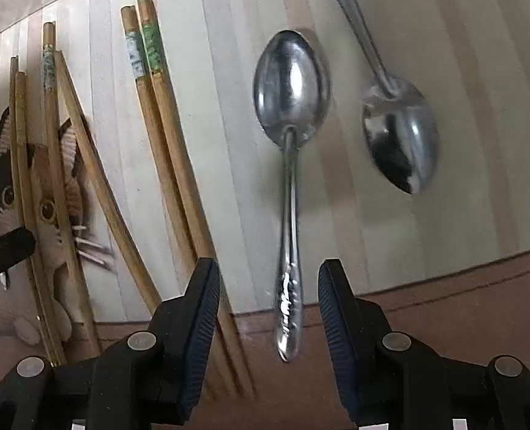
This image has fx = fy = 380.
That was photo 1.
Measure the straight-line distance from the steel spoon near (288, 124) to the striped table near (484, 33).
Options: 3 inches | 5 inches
5 inches
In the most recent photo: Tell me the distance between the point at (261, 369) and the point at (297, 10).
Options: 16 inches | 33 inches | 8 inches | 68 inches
8 inches
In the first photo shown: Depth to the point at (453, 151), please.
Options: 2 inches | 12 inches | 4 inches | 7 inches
7 inches
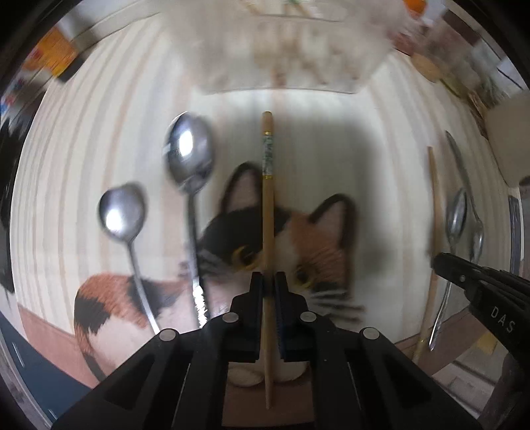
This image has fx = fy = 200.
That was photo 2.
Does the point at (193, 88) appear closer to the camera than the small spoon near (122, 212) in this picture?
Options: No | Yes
No
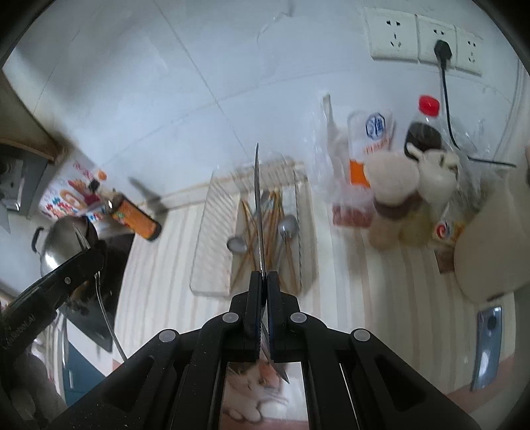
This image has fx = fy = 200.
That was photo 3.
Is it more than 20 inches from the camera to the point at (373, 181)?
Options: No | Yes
No
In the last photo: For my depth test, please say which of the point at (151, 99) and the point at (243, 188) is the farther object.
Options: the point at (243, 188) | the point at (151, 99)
the point at (243, 188)
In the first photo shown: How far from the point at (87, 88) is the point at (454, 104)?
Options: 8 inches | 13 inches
8 inches
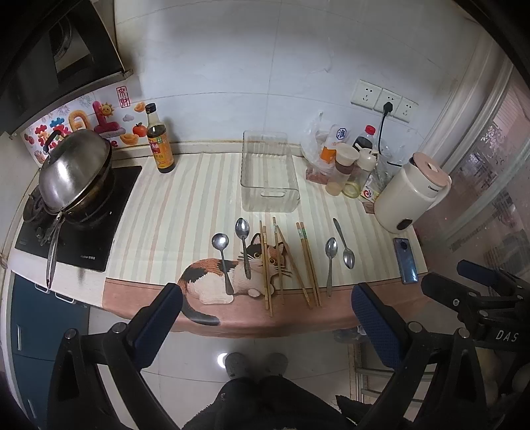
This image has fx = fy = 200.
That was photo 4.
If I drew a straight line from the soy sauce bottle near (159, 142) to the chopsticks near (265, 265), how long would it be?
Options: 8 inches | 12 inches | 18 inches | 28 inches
18 inches
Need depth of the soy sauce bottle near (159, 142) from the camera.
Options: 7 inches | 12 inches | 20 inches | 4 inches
20 inches
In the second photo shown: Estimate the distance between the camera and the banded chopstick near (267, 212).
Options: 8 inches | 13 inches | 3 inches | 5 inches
5 inches
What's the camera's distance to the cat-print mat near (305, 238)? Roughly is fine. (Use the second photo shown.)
5 inches.
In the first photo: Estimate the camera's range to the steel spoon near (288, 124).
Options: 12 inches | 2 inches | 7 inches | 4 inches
7 inches
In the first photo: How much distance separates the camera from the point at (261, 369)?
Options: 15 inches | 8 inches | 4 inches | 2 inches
8 inches
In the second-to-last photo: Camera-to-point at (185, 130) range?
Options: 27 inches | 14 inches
14 inches
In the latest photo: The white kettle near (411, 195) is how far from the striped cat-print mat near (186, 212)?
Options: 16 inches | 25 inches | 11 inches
25 inches
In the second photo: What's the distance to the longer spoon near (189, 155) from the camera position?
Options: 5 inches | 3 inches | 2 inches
5 inches
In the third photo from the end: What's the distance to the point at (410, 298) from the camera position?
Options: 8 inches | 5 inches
5 inches
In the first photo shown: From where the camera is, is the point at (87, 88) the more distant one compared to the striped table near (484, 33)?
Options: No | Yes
Yes
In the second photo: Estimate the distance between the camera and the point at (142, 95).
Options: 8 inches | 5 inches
5 inches
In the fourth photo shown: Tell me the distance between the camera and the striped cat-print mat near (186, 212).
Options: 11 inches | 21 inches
21 inches
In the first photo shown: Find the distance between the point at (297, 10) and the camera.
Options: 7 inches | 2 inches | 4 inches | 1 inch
7 inches
